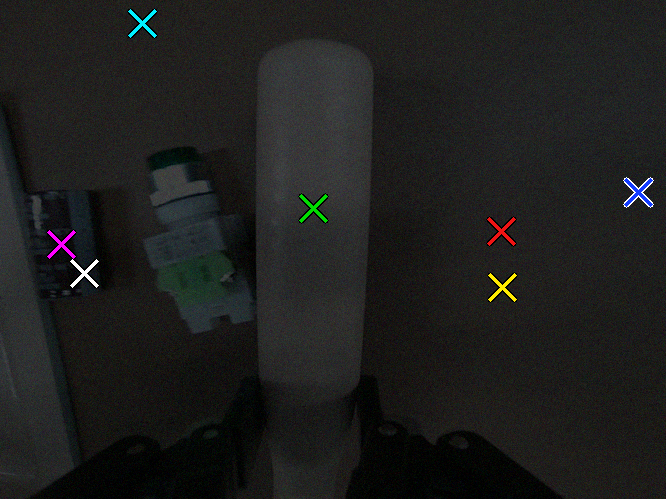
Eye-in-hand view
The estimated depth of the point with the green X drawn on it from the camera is 119 mm.
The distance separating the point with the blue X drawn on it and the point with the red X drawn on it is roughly 57 mm.
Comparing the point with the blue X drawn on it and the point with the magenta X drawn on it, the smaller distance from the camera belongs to the point with the blue X drawn on it.
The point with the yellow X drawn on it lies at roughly 184 mm from the camera.
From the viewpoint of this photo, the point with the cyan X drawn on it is 192 mm away.
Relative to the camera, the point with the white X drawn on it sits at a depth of 202 mm.
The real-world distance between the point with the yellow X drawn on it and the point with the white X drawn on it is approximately 204 mm.
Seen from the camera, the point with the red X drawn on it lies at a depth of 180 mm.
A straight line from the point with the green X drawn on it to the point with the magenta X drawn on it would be 148 mm long.
